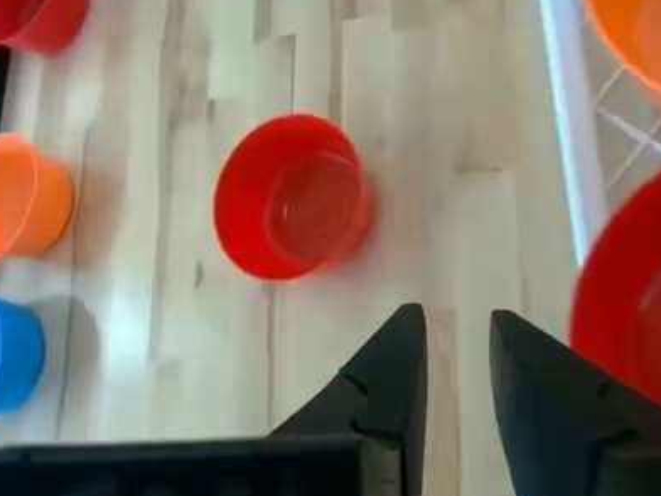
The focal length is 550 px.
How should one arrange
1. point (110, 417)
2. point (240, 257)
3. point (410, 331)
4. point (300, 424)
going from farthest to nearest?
point (110, 417) > point (240, 257) > point (410, 331) > point (300, 424)

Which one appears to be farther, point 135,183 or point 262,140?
point 135,183

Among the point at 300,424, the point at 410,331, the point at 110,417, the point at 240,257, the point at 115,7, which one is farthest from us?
the point at 115,7

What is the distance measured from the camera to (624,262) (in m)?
0.149

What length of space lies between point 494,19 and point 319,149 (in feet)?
0.526

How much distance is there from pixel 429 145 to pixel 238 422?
9.79 inches

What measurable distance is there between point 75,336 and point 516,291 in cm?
39.0

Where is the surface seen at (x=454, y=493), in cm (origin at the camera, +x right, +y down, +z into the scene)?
(7.9, 15.5, 33.8)

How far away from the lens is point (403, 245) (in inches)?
15.10

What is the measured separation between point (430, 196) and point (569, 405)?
0.323 meters

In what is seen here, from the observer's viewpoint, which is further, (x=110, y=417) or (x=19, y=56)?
(x=19, y=56)

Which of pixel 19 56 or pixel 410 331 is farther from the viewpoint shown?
pixel 19 56

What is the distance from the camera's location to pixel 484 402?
13.33 inches

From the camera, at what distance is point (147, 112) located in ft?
1.739

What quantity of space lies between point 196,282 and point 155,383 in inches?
3.43

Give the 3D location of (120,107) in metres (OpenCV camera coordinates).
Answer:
(-0.196, -0.134, 0.549)

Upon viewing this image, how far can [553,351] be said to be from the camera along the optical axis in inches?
3.19

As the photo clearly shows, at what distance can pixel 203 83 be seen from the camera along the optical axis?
504 millimetres

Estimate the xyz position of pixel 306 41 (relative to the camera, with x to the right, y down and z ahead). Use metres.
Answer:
(-0.019, -0.172, 0.457)

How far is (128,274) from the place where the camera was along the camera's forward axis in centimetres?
50.3

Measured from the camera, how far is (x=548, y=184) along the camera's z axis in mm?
341

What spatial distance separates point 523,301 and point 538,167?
8.9 centimetres

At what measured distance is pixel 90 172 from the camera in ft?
1.806
